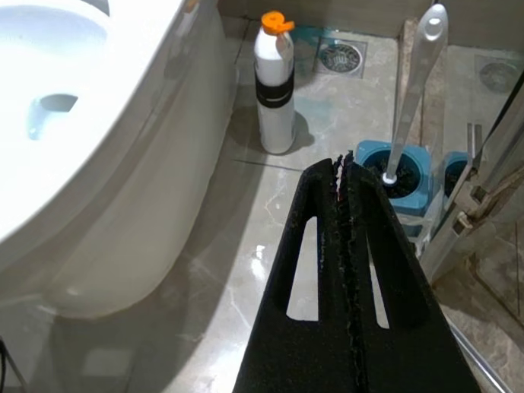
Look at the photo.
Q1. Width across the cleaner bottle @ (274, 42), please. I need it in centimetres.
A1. Around 5.6 centimetres.

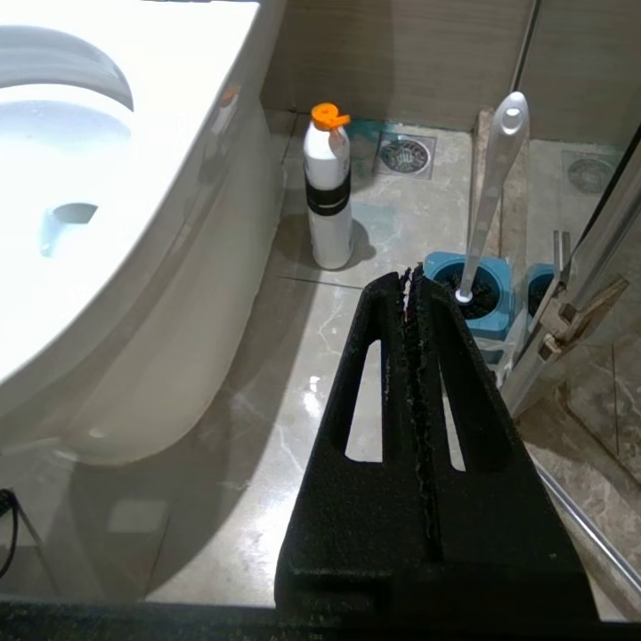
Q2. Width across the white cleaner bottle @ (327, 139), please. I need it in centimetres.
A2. Around 5.6 centimetres.

